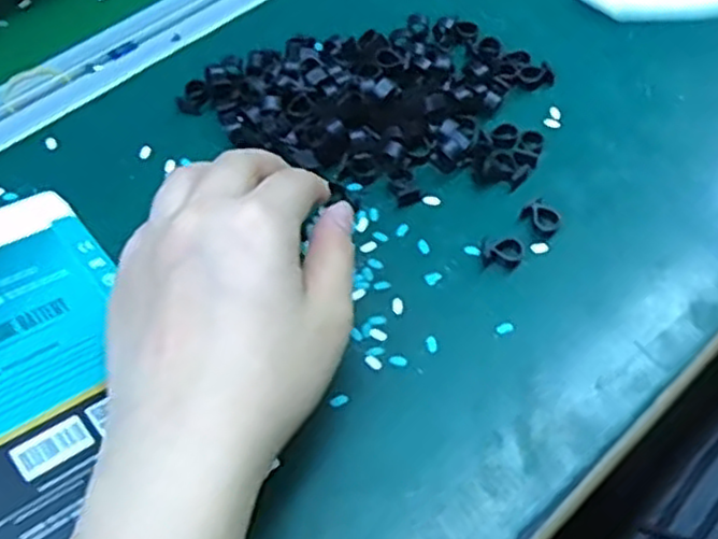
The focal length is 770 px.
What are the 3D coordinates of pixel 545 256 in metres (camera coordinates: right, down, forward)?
(0.083, -0.006, 0.341)

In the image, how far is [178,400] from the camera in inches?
9.38

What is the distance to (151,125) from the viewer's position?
1.272 ft

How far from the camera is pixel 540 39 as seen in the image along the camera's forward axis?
40.5 centimetres

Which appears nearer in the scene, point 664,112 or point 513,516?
point 513,516

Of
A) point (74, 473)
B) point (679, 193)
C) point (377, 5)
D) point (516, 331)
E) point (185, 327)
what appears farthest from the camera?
point (377, 5)

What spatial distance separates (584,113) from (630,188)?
0.161 ft

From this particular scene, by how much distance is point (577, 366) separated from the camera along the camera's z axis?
0.32 m

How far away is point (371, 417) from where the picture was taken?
0.31 meters

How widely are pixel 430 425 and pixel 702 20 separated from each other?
0.27 metres

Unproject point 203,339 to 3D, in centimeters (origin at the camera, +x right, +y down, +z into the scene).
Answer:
(-4.9, 2.2, 24.7)

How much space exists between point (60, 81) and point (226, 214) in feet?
0.65

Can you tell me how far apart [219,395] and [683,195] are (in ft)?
0.78

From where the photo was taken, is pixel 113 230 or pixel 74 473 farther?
pixel 113 230

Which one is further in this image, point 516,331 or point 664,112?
point 664,112

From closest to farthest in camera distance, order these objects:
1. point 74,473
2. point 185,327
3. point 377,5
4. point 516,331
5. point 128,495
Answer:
point 128,495 → point 185,327 → point 74,473 → point 516,331 → point 377,5

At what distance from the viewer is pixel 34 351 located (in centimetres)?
31.0

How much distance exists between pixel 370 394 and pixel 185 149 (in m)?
0.16

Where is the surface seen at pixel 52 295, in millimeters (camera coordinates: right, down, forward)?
(-128, 10, 329)

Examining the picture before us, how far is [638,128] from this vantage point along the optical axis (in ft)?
1.24

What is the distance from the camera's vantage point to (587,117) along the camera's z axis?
0.38 m

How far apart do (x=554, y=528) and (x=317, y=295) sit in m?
0.12

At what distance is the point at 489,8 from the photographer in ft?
1.39
